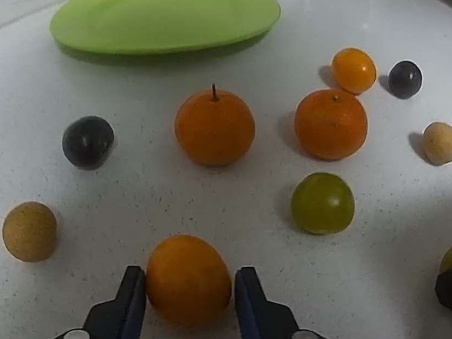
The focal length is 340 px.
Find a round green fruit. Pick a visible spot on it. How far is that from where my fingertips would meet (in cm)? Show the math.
Where the fingertips would meet: at (189, 277), depth ≈ 13.1 cm
Round green fruit: at (322, 201), depth ≈ 13.3 cm
Forward = object depth - fingertip depth = 13.3 - 13.1 = 0.2 cm
Right of the fingertips ≈ 5.6 cm
Down from the fingertips ≈ -3.0 cm
Straight-line distance = √(forward² + right² + down²) = √(0.2² + 5.6² + (-3.0)²) = 6.4 cm
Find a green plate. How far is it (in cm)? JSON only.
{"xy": [153, 13], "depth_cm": 29.6}
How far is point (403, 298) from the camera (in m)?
0.123
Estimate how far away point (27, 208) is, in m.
0.133
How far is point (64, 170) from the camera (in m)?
0.176
